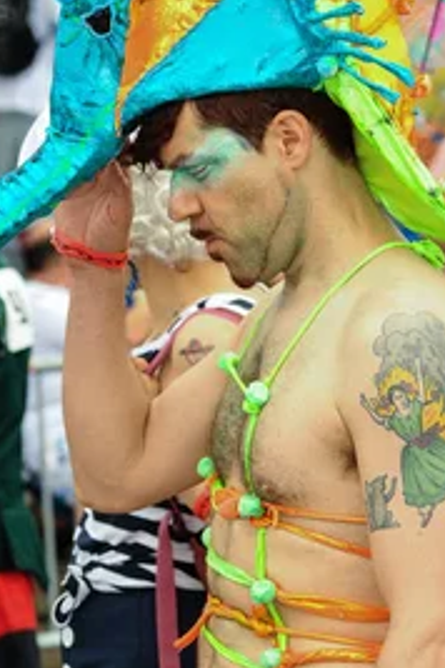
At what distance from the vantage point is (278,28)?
7137 mm

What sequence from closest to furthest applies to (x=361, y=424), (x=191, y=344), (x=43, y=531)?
(x=361, y=424) → (x=191, y=344) → (x=43, y=531)

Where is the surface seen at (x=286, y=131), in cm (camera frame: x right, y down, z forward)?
(8, -26, 719)

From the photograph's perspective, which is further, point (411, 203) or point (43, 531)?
point (43, 531)

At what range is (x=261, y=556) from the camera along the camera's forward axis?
23.7 ft

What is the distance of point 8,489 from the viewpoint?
11.2 m

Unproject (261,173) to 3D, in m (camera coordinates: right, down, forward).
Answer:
(0.05, -0.21, 7.20)

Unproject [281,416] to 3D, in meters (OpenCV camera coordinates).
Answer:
(0.08, 0.11, 7.23)

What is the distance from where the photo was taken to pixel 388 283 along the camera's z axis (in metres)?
7.19

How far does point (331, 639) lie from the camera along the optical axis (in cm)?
715

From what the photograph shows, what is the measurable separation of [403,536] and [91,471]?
4.11 feet

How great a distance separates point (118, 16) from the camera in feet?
24.0

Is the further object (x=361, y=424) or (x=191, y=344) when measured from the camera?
(x=191, y=344)

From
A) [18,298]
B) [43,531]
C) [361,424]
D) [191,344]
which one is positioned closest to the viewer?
[361,424]

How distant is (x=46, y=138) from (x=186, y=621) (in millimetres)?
1482

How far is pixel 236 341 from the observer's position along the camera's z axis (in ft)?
25.8

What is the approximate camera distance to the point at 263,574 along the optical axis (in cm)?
723

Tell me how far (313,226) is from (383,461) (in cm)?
48

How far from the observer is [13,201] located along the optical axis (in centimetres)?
746

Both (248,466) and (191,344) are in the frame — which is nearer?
(248,466)

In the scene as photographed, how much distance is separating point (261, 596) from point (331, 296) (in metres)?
0.41

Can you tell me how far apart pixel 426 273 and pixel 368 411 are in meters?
0.34

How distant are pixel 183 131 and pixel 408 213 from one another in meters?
0.34
